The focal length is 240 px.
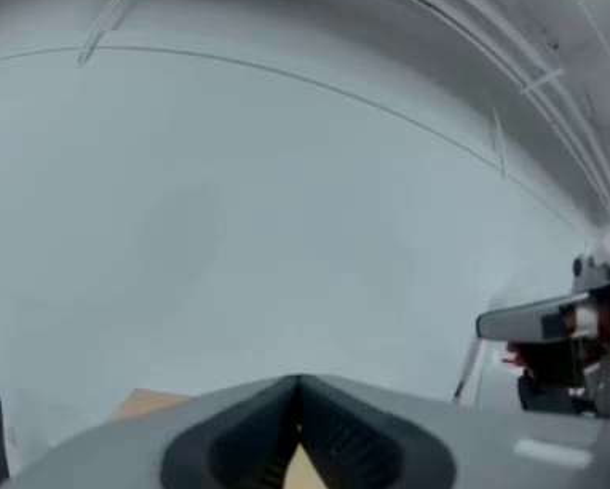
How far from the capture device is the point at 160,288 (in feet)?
2.299

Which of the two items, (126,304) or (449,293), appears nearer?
(126,304)

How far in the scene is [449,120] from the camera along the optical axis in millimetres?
1389

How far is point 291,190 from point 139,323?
715 millimetres

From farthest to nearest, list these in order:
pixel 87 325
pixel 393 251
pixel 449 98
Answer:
pixel 449 98 → pixel 393 251 → pixel 87 325

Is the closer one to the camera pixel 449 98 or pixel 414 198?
pixel 414 198

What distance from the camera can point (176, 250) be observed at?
73.9 cm

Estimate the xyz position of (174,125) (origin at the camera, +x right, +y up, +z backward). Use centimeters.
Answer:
(-48.9, 46.5, -80.2)

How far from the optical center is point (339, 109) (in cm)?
106.0

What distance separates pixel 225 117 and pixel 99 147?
1.649 ft

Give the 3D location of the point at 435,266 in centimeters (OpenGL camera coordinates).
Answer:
(62.5, -9.8, -109.0)

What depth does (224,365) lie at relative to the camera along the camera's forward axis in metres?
0.723

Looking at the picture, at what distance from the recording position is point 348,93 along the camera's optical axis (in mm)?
1101

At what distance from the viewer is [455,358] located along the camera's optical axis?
106.0 centimetres

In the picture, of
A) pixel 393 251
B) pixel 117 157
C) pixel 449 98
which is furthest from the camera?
pixel 449 98

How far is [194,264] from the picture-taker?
75.0 cm

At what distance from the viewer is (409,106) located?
4.066 feet

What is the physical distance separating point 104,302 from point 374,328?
3.280 ft

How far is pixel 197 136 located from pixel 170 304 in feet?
2.042

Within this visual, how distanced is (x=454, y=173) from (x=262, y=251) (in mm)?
1175

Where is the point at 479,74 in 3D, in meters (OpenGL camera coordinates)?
(1.636, 1.585, -1.741)

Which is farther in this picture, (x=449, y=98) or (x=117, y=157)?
(x=449, y=98)

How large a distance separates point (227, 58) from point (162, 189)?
69.7 centimetres
